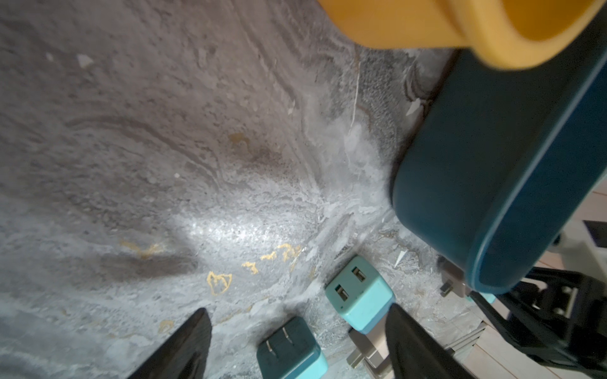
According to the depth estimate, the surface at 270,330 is 15.4 cm from the camera.
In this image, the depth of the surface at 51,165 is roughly 6.9 cm.
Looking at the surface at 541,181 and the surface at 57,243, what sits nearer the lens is the surface at 57,243.
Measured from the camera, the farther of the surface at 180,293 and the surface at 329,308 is the surface at 329,308.
